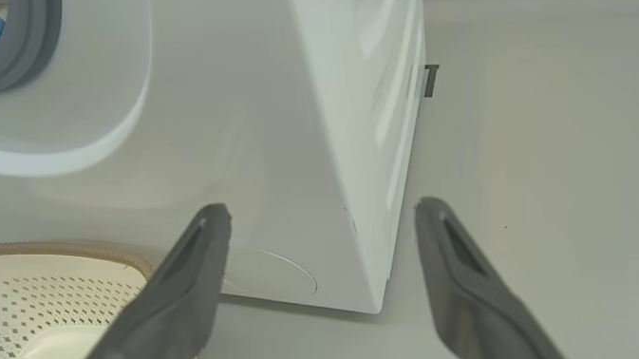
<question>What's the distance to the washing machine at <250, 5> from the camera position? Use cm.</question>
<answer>21.3 centimetres.</answer>
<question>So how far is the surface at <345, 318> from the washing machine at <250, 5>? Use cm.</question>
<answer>35.0 centimetres.</answer>
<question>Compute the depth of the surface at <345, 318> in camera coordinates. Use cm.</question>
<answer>47.8 centimetres.</answer>
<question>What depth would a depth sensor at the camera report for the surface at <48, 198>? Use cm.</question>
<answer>42.3 centimetres.</answer>
